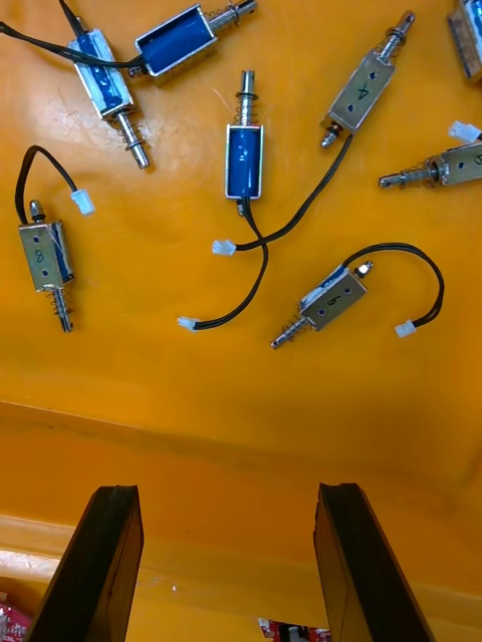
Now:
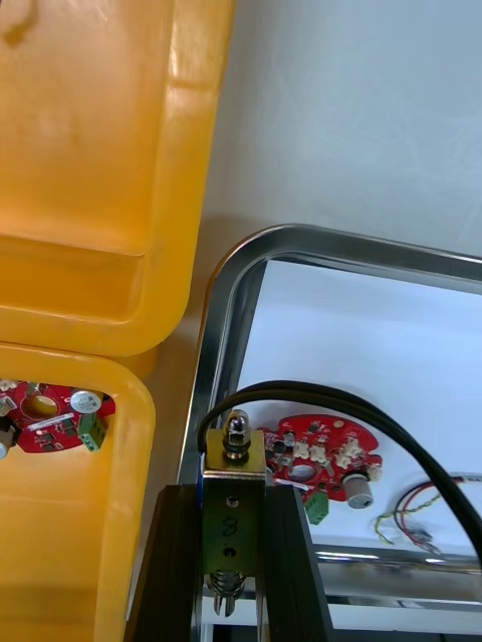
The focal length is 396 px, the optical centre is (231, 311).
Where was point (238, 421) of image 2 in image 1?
moved
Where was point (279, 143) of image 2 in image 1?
out of view
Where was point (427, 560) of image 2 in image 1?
out of view
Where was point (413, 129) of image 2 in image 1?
out of view
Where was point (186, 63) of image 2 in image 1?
out of view
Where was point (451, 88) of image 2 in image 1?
out of view
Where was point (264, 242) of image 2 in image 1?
out of view
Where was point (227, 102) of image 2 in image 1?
out of view
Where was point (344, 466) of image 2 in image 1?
out of view
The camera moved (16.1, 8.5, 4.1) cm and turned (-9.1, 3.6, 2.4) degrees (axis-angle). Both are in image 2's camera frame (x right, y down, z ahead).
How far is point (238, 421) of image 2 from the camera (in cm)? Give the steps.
In image 1: it moved, so can't triangulate
Depth ≈ 9.6 cm
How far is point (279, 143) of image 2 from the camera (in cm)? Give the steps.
In image 1: out of view, so can't triangulate
Depth ≈ 18.4 cm
